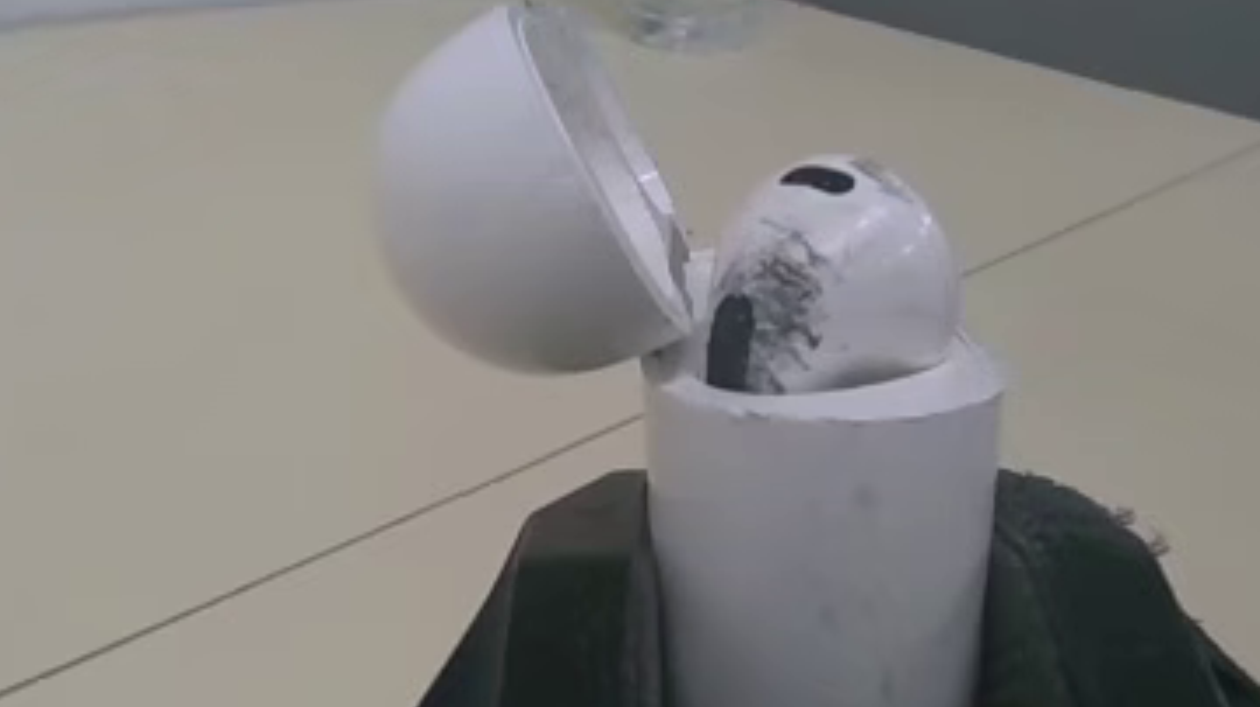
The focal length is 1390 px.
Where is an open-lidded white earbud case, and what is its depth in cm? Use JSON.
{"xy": [820, 400], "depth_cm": 7.2}
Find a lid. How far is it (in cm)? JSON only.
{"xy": [533, 243], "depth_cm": 7.3}
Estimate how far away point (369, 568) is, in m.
0.268
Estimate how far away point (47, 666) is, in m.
0.235
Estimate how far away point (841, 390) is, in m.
0.074
